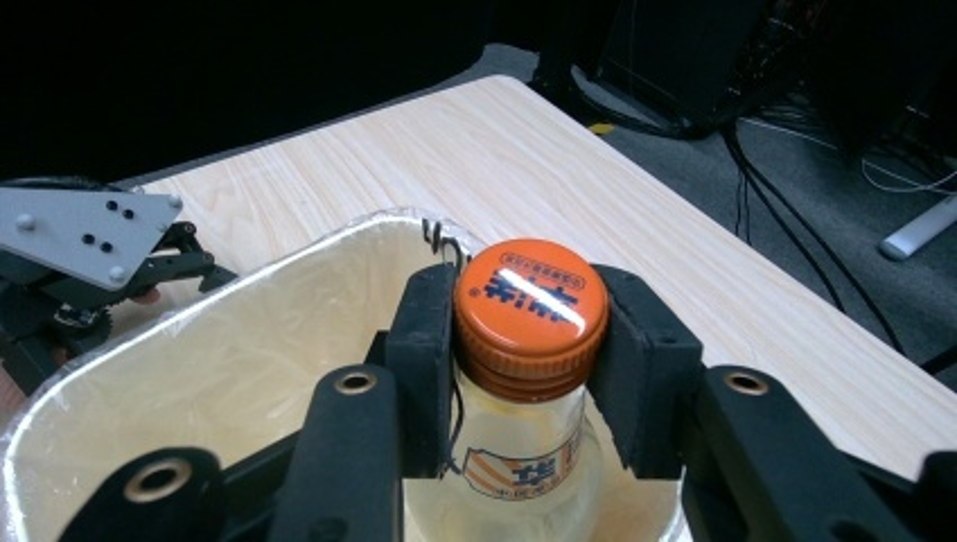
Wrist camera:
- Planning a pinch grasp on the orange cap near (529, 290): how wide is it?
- That'd be about 2.6 cm.
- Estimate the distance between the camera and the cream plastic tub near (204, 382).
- It's about 18.9 cm away.
